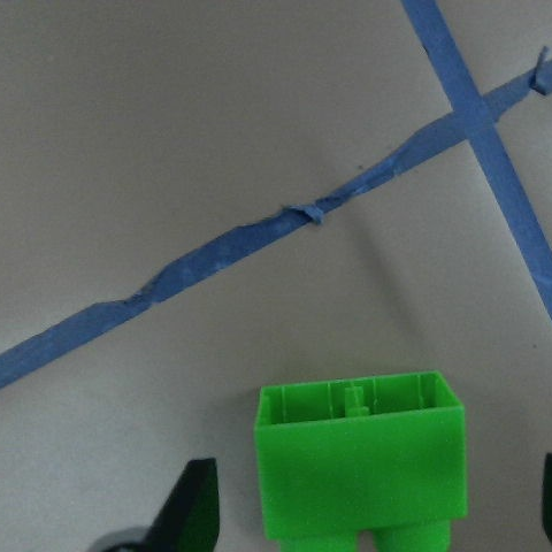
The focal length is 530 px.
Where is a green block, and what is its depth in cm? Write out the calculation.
Location: (365, 453)
Edge pixels: (259, 469), (465, 460)
Span in the image = sqrt((465 - 259)**2 + (469 - 460)**2) = 206 px
Physical span ~ 6.1 cm
Depth = focal length * physical span / span in the image = 530 * 6.1 / 206 = 15.7 cm
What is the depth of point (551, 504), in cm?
14.0
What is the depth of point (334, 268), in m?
0.181
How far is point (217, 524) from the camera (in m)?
0.146
